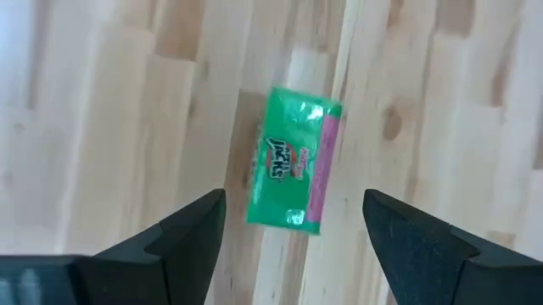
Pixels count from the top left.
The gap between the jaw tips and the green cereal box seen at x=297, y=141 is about 39 millimetres.
